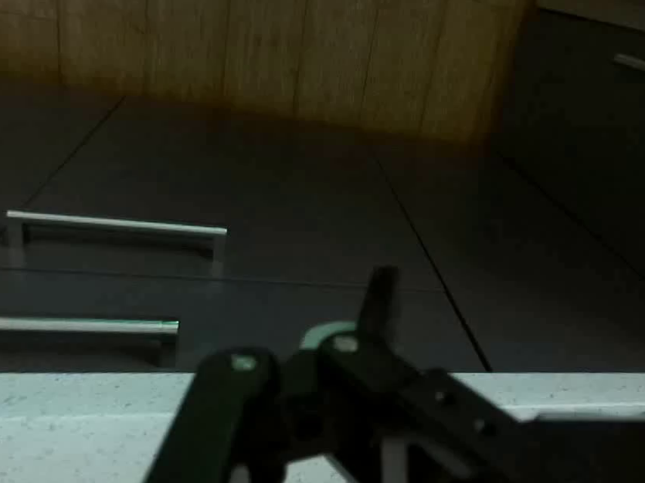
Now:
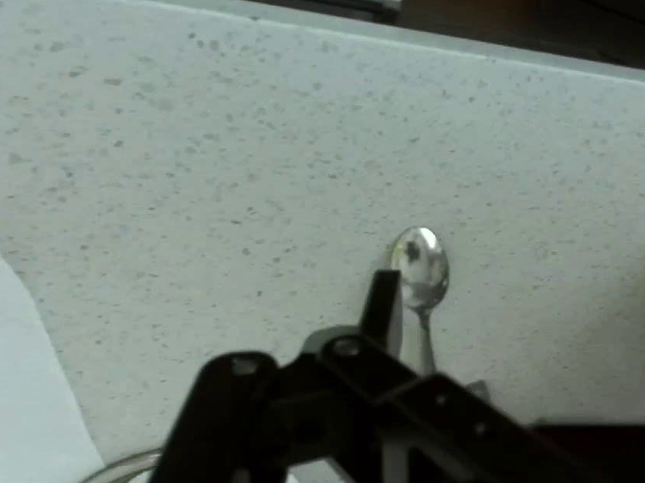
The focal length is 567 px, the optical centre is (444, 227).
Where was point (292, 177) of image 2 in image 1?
out of view
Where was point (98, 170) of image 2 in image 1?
out of view
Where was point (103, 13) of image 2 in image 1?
out of view
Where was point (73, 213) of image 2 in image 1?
out of view
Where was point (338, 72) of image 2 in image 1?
[64, 442]
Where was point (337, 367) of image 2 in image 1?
on the gripper
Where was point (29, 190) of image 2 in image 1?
out of view
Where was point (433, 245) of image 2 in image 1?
out of view
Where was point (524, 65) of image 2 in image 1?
hidden
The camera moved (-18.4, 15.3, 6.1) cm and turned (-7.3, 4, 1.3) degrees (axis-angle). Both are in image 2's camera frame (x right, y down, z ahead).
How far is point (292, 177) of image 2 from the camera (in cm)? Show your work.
Same point in image 1: out of view, so can't triangulate
Estimated depth: about 27.1 cm
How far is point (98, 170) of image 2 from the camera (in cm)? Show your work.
Same point in image 1: out of view, so can't triangulate
Estimated depth: about 23.9 cm
